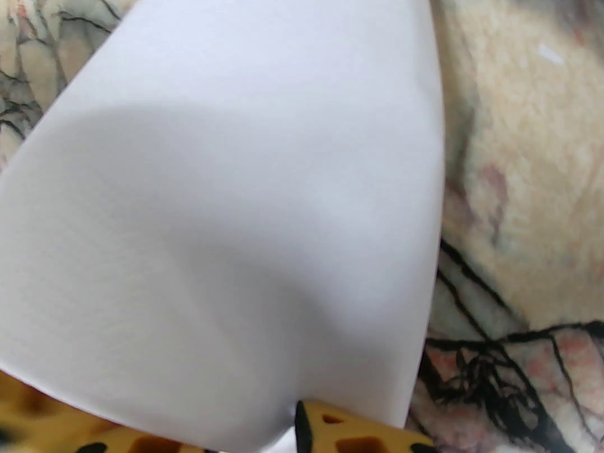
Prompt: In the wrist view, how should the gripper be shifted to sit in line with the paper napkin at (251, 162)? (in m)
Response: left by 0.004 and up by 0.059

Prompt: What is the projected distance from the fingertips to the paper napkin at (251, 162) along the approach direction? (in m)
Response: 0.007

